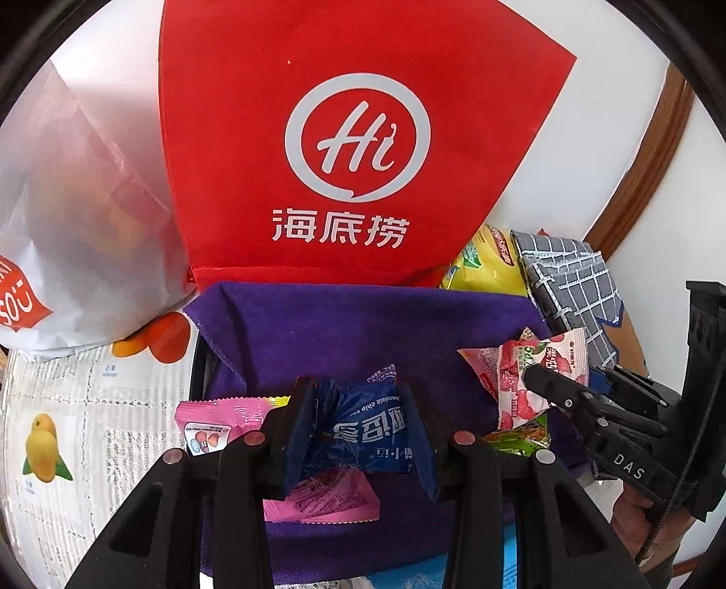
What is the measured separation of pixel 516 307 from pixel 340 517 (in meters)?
0.26

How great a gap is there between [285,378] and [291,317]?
5.1 cm

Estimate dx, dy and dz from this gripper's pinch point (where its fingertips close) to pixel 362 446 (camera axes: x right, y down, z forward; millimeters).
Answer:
(2, 17, -29)

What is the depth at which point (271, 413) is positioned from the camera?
89 mm

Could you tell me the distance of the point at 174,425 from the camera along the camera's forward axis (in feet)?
0.53

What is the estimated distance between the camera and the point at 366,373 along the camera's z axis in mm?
220

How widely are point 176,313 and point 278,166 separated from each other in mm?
163

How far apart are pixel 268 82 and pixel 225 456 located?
0.15m

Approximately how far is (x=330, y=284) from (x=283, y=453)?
164 millimetres

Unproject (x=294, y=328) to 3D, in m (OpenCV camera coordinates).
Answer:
(-0.052, 0.011, 0.224)

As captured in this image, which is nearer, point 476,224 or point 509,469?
point 509,469

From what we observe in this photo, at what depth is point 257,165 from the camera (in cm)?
13.4

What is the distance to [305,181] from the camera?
151mm

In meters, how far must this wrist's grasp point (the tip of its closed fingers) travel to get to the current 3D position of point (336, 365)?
0.09

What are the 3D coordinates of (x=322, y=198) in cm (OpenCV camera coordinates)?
(-2.2, -7.3, 16.2)

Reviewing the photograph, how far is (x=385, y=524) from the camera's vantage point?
0.15 m

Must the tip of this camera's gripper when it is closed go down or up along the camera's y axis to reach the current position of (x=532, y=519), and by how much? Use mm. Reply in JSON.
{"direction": "down", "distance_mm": 17}

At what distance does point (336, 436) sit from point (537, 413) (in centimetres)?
14.3

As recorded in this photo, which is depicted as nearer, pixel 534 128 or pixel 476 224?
pixel 534 128

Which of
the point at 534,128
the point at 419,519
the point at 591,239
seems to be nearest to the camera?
the point at 534,128

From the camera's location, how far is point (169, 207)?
18.8cm

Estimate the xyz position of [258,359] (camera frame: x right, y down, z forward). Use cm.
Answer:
(-7.7, 3.5, 20.4)

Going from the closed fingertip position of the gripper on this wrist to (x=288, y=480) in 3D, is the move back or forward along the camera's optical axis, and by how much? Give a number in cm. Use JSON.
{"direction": "back", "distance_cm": 6.4}

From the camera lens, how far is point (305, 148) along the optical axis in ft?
0.43

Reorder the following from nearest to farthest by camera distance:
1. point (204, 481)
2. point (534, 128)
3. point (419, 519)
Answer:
point (204, 481), point (534, 128), point (419, 519)

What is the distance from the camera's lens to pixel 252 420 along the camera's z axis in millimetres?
124

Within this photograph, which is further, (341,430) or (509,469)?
(341,430)
